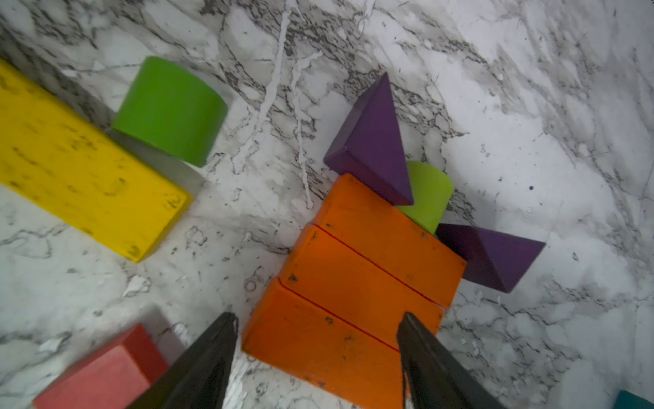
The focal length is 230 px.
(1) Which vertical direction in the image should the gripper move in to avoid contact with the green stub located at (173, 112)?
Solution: down
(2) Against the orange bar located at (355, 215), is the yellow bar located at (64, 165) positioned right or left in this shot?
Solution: left
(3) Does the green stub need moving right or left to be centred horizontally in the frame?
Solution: right
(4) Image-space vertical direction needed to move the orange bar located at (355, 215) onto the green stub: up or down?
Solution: up
